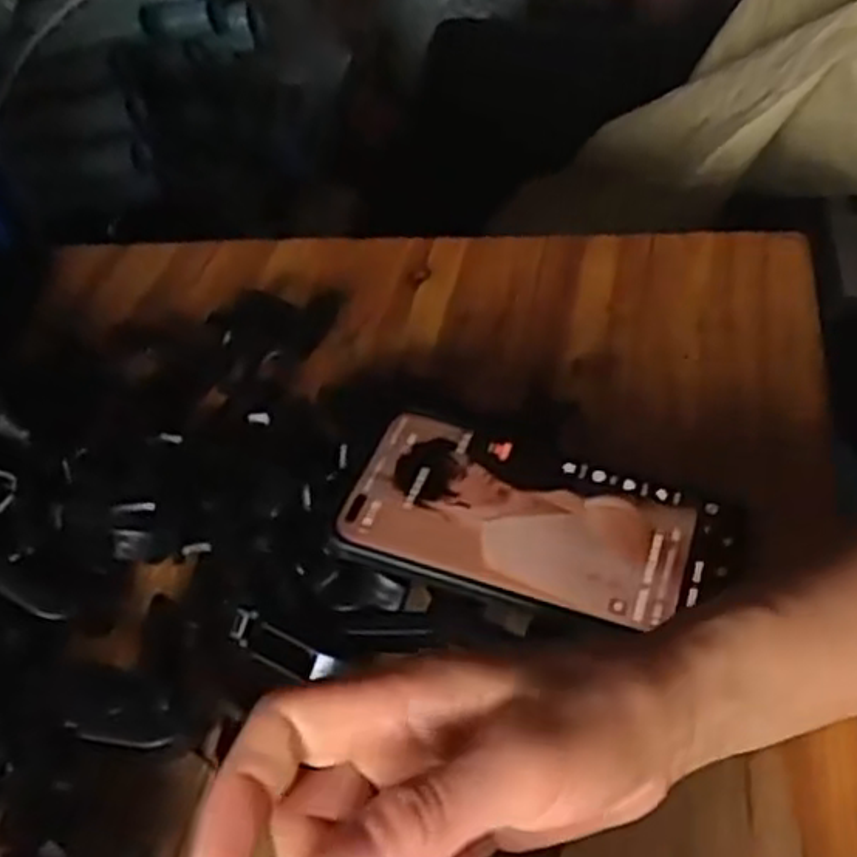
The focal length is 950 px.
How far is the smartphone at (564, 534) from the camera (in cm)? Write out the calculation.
Opposite edges: (360, 474), (726, 583)
Actual size across the view ≈ 15.8 cm
Size in the image = √((726 - 360)² + (583 - 474)²) = 382 px
Distance from the camera = focal length · actual size / size in the image = 950 · 15.8 / 382 = 39.3 cm
